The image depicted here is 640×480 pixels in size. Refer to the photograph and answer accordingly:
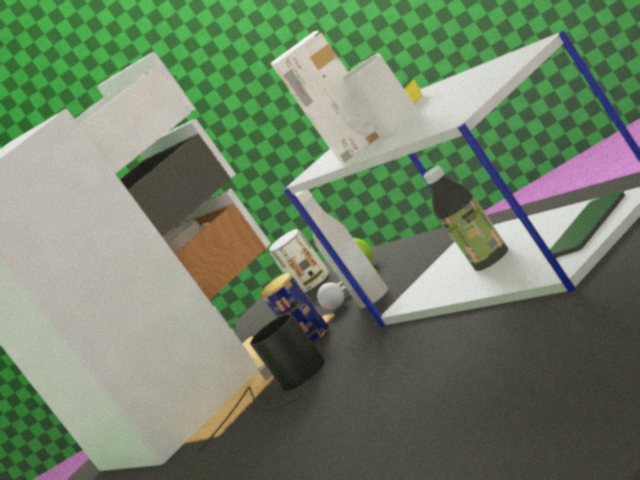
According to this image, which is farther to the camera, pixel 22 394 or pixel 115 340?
pixel 22 394

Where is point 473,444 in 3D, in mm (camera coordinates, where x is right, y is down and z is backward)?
(188, 250, -1816)

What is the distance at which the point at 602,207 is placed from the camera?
7.247 feet

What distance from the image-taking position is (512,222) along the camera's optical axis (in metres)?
2.451

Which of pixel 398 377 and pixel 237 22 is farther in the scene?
pixel 237 22

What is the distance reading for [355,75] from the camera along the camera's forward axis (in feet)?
7.198

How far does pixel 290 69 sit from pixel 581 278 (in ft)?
1.771

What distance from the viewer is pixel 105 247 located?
254.4 centimetres

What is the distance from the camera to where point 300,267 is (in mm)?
2915

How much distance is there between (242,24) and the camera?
551.9 centimetres

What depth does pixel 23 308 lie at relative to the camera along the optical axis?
2.512 m

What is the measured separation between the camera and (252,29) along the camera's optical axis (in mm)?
5521

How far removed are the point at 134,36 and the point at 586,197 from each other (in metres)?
3.481

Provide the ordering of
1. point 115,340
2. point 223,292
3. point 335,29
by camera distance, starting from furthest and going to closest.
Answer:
point 223,292 → point 335,29 → point 115,340

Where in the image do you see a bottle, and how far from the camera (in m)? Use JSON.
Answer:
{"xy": [345, 251], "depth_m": 2.576}

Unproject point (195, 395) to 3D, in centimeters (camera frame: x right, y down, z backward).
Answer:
(-21.7, 27.1, -259.0)

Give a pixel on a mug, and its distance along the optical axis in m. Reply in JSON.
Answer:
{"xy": [287, 352], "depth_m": 2.433}

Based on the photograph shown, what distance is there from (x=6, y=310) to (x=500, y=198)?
10.808 ft

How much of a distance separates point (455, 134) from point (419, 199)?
3.642 metres
